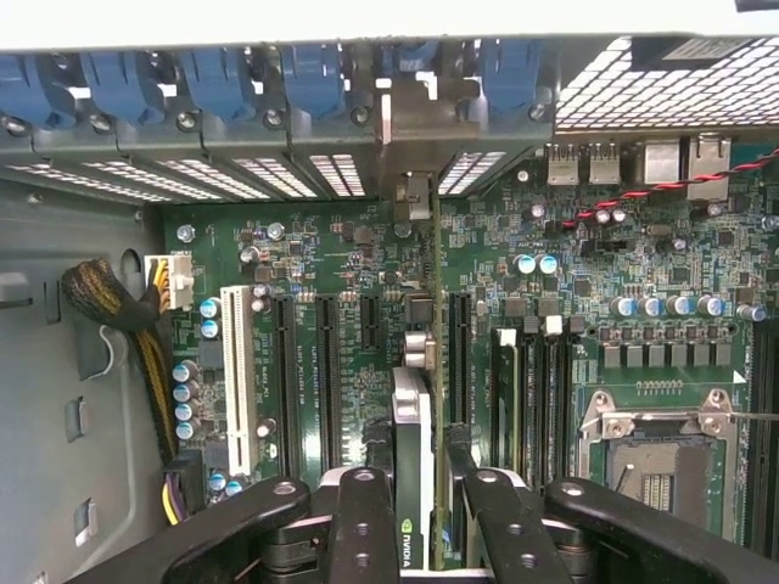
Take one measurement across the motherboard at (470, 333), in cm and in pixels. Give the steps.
True size ≈ 27.5 cm
Edges: (173, 311), (753, 355)
Size in the image = √((753 − 173)² + (355 − 311)²) = 582 px
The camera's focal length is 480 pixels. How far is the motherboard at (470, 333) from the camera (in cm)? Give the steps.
Depth = focal length × true size / size in the image = 480 × 27.5 / 582 = 22.7 cm
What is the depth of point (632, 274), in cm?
22.3
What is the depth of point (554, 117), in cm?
11.2
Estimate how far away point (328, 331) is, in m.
0.222
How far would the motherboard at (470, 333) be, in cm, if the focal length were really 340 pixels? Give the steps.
Depth = focal length × true size / size in the image = 340 × 27.5 / 582 = 16.1 cm
